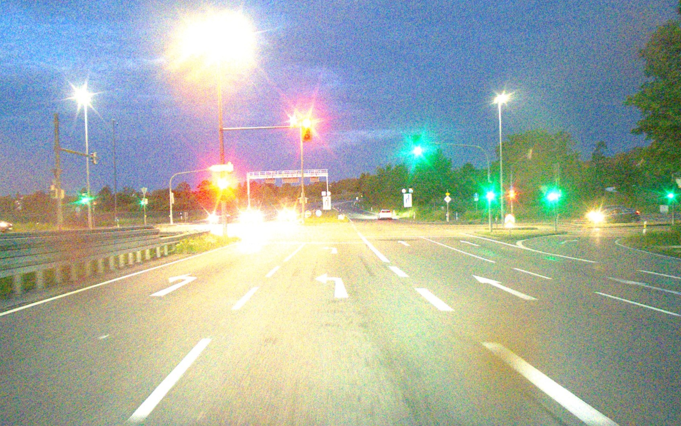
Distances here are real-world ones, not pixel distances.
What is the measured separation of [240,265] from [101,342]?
1268 cm

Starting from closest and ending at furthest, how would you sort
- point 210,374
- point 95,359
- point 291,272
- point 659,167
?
1. point 210,374
2. point 95,359
3. point 291,272
4. point 659,167

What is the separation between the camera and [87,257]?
15.5m

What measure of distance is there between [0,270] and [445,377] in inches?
334

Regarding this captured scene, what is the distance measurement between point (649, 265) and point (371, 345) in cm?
1613

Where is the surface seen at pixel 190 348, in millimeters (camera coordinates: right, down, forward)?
(-1735, 1486, 7456)

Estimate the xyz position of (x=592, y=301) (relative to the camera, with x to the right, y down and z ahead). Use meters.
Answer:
(4.66, 1.57, 12.02)

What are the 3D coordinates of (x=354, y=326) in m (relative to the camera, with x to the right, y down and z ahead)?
(0.19, 1.51, 9.11)

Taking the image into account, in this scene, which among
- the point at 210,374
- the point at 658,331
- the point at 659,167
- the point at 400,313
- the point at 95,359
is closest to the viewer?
the point at 210,374

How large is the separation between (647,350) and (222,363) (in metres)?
4.92

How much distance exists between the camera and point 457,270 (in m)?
18.8

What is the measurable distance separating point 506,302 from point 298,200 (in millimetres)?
61151

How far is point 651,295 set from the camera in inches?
518

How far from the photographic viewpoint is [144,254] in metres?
23.0

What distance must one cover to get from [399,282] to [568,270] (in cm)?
634

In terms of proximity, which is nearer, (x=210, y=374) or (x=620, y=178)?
(x=210, y=374)

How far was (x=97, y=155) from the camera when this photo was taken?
52895mm

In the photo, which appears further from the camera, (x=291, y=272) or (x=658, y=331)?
(x=291, y=272)

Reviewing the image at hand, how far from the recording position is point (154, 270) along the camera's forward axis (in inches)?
712

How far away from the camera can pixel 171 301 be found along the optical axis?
1164cm

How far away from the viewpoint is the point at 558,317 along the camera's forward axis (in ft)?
33.6

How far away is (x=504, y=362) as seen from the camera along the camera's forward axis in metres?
6.90
